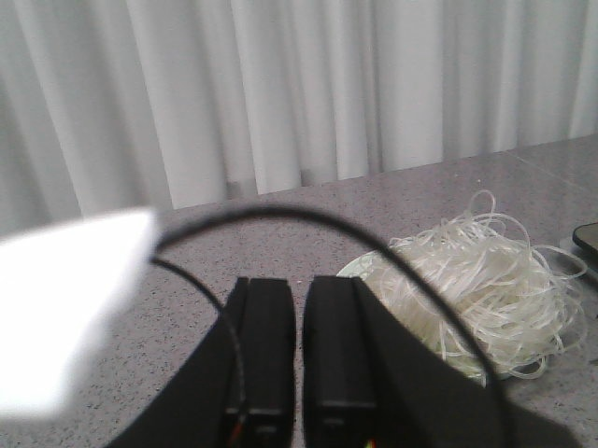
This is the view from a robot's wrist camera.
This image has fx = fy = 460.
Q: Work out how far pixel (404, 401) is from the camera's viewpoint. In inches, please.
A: 2.7 in
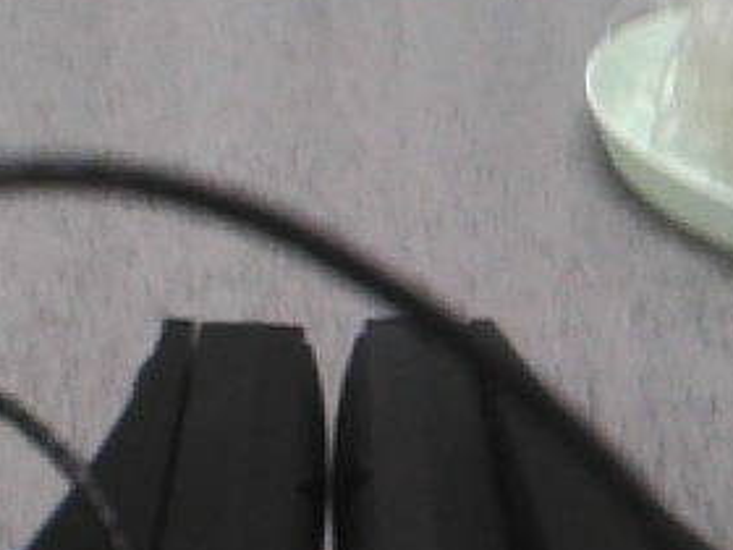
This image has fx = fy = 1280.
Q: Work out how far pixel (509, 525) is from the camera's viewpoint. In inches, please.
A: 3.7 in
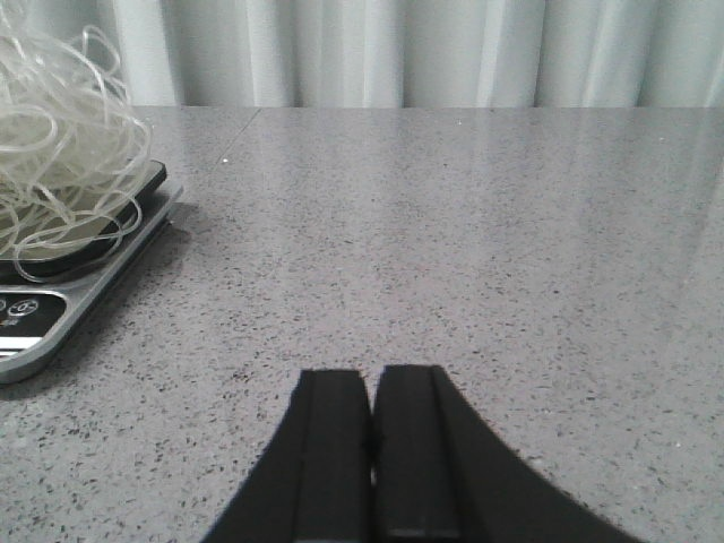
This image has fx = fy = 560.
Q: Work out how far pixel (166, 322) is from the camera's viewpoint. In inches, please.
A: 10.9 in
